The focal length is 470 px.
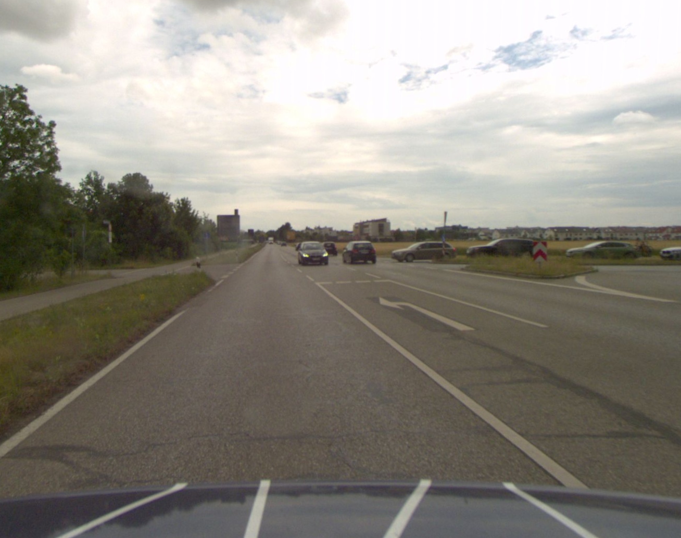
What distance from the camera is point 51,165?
58.9 ft

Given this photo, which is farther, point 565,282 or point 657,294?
point 565,282

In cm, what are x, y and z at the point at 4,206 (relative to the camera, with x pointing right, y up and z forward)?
(-1318, 243, 1654)

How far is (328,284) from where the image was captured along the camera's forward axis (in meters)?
18.5

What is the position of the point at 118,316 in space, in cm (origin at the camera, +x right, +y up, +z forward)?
(-487, -104, 974)

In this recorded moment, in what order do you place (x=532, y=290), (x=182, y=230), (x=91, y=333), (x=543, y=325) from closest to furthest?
(x=91, y=333)
(x=543, y=325)
(x=532, y=290)
(x=182, y=230)

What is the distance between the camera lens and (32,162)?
1668 centimetres

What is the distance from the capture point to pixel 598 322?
982 centimetres

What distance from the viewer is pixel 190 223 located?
65.0 meters

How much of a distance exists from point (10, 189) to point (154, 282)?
21.8 feet

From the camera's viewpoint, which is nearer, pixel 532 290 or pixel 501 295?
pixel 501 295

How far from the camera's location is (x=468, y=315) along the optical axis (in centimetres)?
1089

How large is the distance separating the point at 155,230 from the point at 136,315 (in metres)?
33.8

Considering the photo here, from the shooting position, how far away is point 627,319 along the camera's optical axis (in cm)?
1016

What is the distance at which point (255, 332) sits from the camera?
9.03m

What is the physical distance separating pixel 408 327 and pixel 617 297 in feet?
22.5

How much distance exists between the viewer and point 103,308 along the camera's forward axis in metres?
11.6

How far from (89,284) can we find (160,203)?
2355 centimetres

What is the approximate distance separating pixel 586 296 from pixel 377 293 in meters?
5.51

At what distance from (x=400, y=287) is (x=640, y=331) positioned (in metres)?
8.44

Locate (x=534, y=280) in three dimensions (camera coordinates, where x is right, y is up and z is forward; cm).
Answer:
(672, -35, 1839)

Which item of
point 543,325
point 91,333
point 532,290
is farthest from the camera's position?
point 532,290

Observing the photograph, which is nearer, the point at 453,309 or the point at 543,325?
the point at 543,325
